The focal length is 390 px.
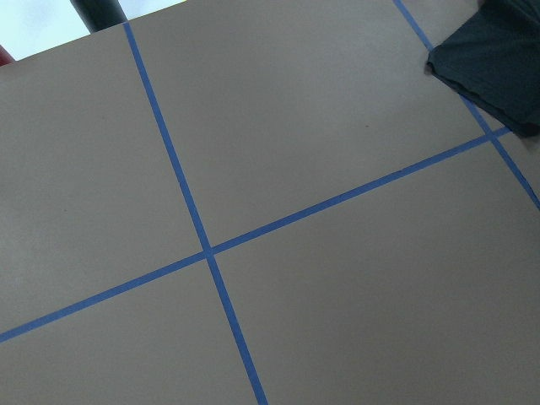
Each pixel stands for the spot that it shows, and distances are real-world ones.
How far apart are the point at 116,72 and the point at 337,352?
0.492 meters

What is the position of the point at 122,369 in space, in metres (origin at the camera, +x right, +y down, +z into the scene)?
(-0.168, 0.188, 0.445)

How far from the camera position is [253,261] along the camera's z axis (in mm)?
479

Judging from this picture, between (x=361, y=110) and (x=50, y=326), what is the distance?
480 millimetres

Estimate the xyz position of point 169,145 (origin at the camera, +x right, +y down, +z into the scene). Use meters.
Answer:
(-0.138, -0.081, 0.537)

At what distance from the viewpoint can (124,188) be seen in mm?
518

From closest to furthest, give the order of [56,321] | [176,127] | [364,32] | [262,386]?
[262,386] < [56,321] < [176,127] < [364,32]

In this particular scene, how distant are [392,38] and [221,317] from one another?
463mm

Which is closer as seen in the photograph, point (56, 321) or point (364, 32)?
point (56, 321)

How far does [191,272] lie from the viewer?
1.569ft

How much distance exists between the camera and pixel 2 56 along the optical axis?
62.8 centimetres

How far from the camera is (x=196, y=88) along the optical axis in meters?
0.565

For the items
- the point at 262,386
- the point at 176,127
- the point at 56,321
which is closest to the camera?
the point at 262,386

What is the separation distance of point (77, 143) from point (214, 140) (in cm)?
19.2

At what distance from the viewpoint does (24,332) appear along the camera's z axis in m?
0.462

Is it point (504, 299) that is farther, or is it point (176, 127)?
point (176, 127)

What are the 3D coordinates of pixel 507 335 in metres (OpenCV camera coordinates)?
(0.267, 0.147, 0.440)

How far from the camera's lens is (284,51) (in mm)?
580

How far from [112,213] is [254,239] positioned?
0.188 metres

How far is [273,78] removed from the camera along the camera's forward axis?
56.5cm

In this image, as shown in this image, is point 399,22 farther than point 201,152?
Yes

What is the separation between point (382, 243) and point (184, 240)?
0.805 feet

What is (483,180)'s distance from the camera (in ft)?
1.643
